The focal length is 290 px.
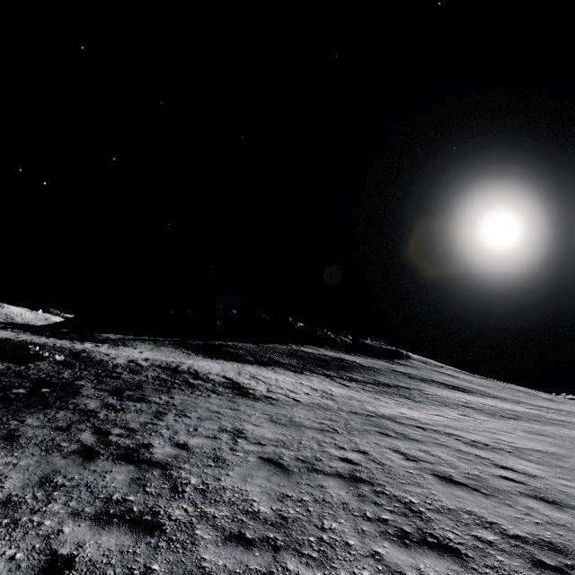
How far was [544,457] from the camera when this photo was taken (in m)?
10.1

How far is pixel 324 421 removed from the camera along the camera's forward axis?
1160cm

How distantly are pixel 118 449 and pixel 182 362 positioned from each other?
2064 cm

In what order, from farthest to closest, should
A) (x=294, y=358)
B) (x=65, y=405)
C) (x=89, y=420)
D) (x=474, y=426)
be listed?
(x=294, y=358) → (x=474, y=426) → (x=65, y=405) → (x=89, y=420)

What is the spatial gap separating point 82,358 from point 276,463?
2217 centimetres

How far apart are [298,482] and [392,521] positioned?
1.80m

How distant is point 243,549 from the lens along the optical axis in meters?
3.61

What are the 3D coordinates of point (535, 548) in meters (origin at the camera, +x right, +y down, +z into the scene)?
(3.65, 3.85, 4.24)

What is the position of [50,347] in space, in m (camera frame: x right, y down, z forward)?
(-20.33, 5.13, 24.69)

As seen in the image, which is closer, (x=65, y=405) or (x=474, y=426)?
(x=65, y=405)

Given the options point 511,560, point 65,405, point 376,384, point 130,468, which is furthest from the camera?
point 376,384

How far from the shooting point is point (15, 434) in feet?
23.9

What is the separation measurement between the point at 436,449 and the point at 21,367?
22894 millimetres

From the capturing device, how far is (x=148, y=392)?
46.4 feet

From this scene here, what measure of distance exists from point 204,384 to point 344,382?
16774 mm

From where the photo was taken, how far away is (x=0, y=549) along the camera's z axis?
132 inches

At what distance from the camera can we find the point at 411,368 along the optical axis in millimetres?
57406

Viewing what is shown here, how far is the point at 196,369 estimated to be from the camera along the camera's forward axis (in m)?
23.7

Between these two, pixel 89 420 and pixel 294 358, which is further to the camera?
pixel 294 358

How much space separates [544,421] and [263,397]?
22.1 m

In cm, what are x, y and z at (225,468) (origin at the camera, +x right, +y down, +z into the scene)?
(-128, 377, 599)

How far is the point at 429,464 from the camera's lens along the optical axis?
7.58 metres

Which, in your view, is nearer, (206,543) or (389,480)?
(206,543)
